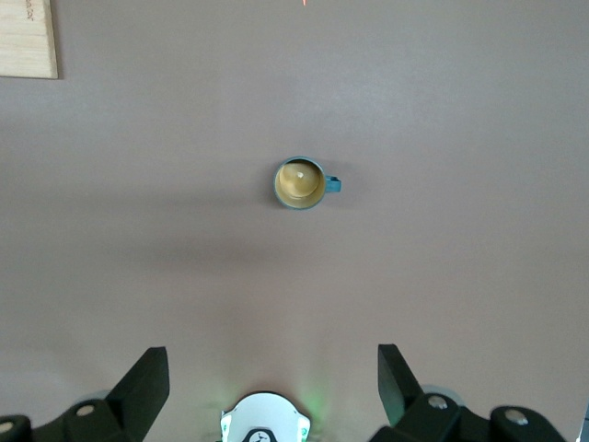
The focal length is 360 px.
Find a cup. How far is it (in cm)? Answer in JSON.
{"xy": [301, 181], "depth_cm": 62.7}
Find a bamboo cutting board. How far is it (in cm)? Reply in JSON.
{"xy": [28, 46], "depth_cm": 58.3}
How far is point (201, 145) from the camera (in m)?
0.623
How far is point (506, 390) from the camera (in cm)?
73.2
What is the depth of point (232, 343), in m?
0.718
